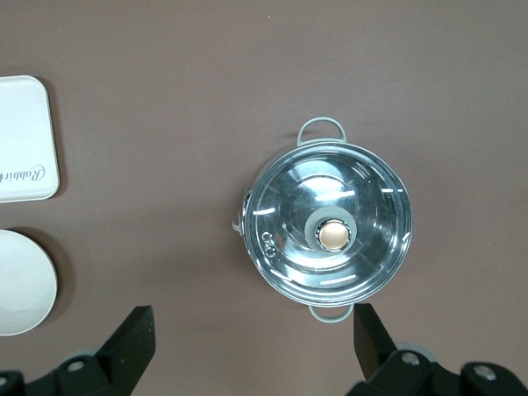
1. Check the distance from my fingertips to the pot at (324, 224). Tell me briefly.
I estimate 29.0cm.
